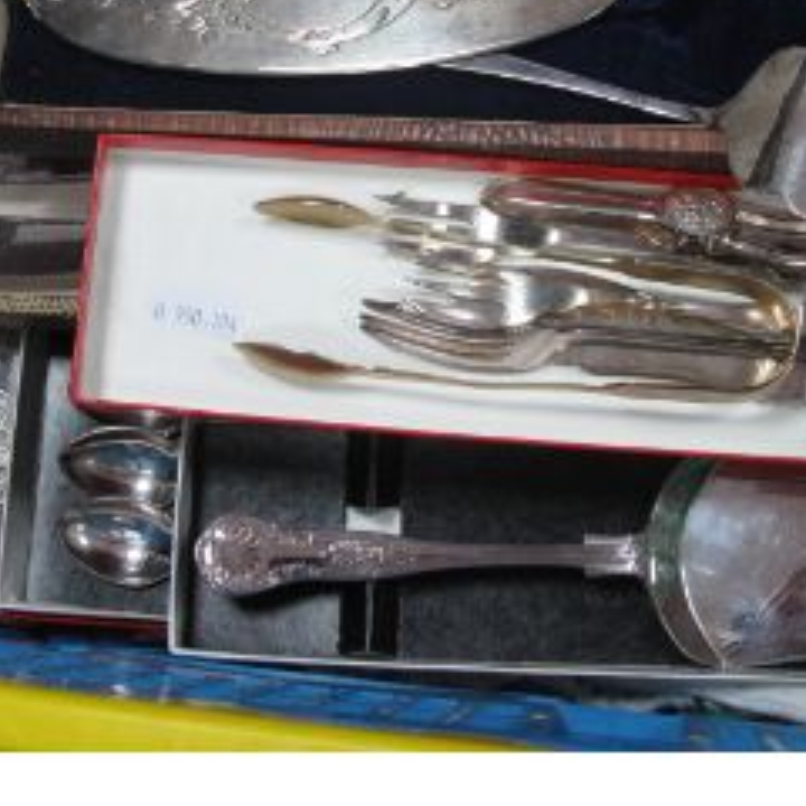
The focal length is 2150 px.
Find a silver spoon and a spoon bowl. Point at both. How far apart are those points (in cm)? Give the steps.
Silver spoon: at (125, 465), depth ≈ 54.8 cm
Spoon bowl: at (119, 542), depth ≈ 54.1 cm
Gap in the image plane ≈ 1.9 cm
Depth gap = 54.8 - 54.1 = 0.7 cm
Straight-line distance = √(gap in the image plane² + depth gap²) = √(1.9² + 0.7²) = 2.0 cm
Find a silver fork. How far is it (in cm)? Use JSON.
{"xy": [750, 280], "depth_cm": 47.1}
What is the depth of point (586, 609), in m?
0.520
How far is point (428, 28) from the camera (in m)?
0.483
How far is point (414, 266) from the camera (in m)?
0.480
